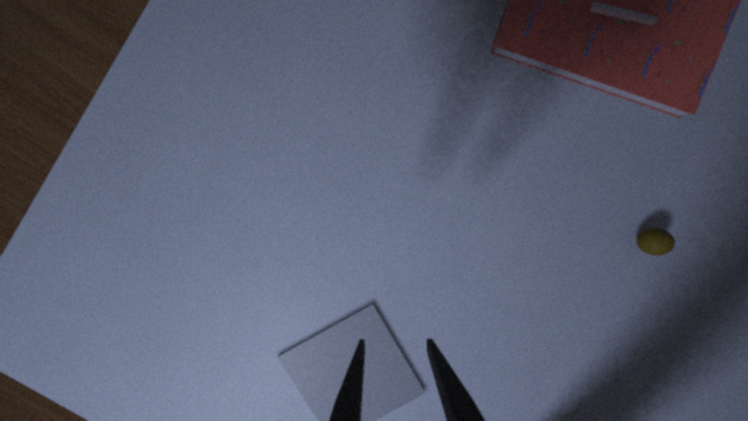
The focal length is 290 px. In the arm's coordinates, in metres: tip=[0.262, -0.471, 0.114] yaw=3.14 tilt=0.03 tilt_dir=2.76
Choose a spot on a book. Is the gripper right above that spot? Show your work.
Book: pixel (622, 47)
Spot straight below the gripper: (384, 279)
Gap right in the image: about 0.211 m
Gap up in the image: about 0.208 m
Image right, in the arm's axes = (cos(yaw), sin(yaw)) = (cos(3.14), sin(3.14)) = (-1.000, 0.002)
Image up, in the arm's axes = (-sin(yaw), cos(yaw)) = (-0.002, -1.000)
Move = gap right * image right + gap up * image up = 0.211 * (-1.000, 0.002) + 0.208 * (-0.002, -1.000) = (-0.211, -0.208) m
Goal = tip + move = (0.262, -0.471) + (-0.211, -0.208) = (0.051, -0.679) m
Length of the move = sqrt((-0.211)^2 + (-0.208)^2) = 0.296 m
Lined up (within 0.02 m)? 0.296 >= 0.02, so no
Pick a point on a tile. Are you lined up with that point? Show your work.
Tile: pixel (331, 360)
Spot straight below the gripper: (384, 279)
Gap right in the image: about -0.054 m
Gap up in the image: about -0.081 m
Image right, in the arm's axes = (cos(yaw), sin(yaw)) = (cos(3.14), sin(3.14)) = (-1.000, 0.002)
Image up, in the arm's axes = (-sin(yaw), cos(yaw)) = (-0.002, -1.000)
Move = gap right * image right + gap up * image up = -0.054 * (-1.000, 0.002) + (-0.081) * (-0.002, -1.000) = (0.054, 0.081) m
Goal = tip + move = (0.262, -0.471) + (0.054, 0.081) = (0.316, -0.390) m
Length of the move = sqrt(0.054^2 + 0.081^2) = 0.097 m
Lined up (within 0.02 m)? 0.097 >= 0.02, so no
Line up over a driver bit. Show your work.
Driver bit: pixel (622, 13)
Spot straight below the gripper: (384, 279)
Gap right in the image: about 0.203 m
Gap up in the image: about 0.232 m
Image right, in the arm's axes = (cos(yaw), sin(yaw)) = (cos(3.14), sin(3.14)) = (-1.000, 0.002)
Image up, in the arm's axes = (-sin(yaw), cos(yaw)) = (-0.002, -1.000)
Move = gap right * image right + gap up * image up = 0.203 * (-1.000, 0.002) + 0.232 * (-0.002, -1.000) = (-0.203, -0.232) m
Goal = tip + move = (0.262, -0.471) + (-0.203, -0.232) = (0.059, -0.703) m
Length of the move = sqrt((-0.203)^2 + (-0.232)^2) = 0.308 m
Lined up to begin with (within 0.02 m)? 0.308 >= 0.02, so no
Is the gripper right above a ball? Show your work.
Ball: pixel (655, 241)
Spot straight below the gripper: (384, 279)
Gap right in the image: about 0.245 m
Gap up in the image: about 0.036 m
Image right, in the arm's axes = (cos(yaw), sin(yaw)) = (cos(3.14), sin(3.14)) = (-1.000, 0.002)
Image up, in the arm's axes = (-sin(yaw), cos(yaw)) = (-0.002, -1.000)
Move = gap right * image right + gap up * image up = 0.245 * (-1.000, 0.002) + 0.036 * (-0.002, -1.000) = (-0.245, -0.036) m
Goal = tip + move = (0.262, -0.471) + (-0.245, -0.036) = (0.017, -0.507) m
Length of the move = sqrt((-0.245)^2 + (-0.036)^2) = 0.248 m
Lined up (within 0.02 m)? 0.248 >= 0.02, so no
